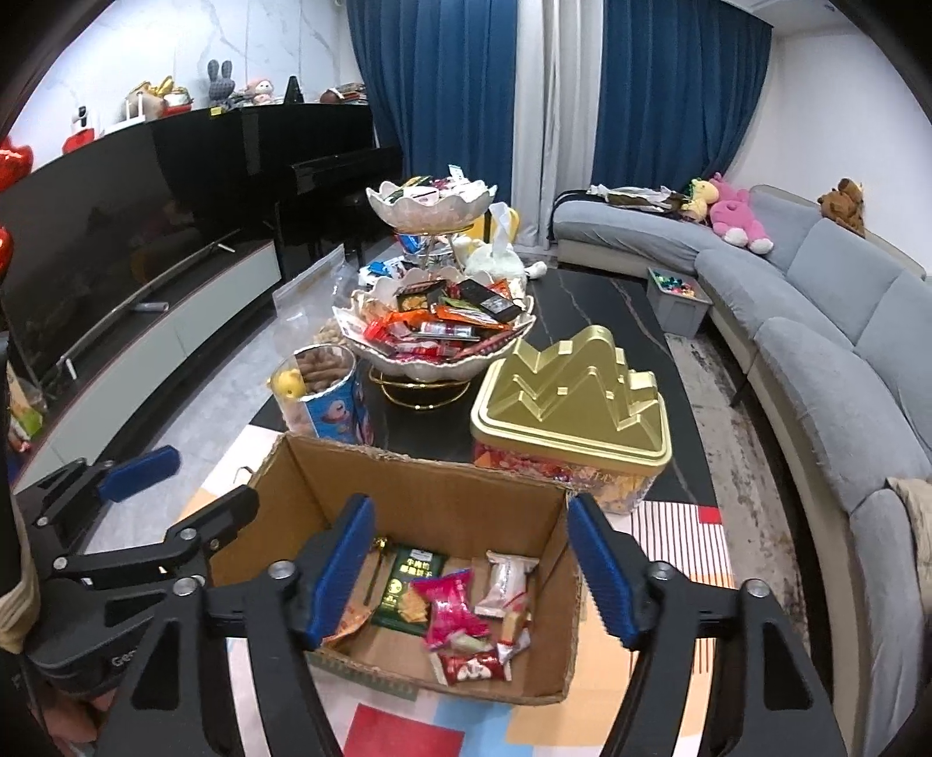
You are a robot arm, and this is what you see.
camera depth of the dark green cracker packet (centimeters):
31.6
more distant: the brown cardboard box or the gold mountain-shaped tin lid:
gold mountain-shaped tin lid
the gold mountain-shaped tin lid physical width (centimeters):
12.8
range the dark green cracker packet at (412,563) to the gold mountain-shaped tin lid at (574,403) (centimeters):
21.4
